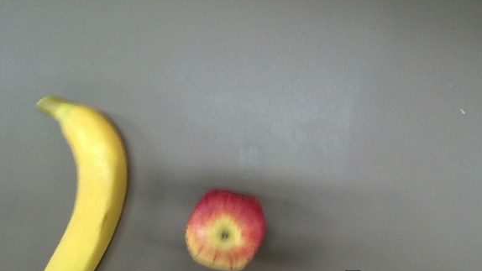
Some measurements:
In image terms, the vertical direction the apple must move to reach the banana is up.
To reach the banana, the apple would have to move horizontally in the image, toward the left.
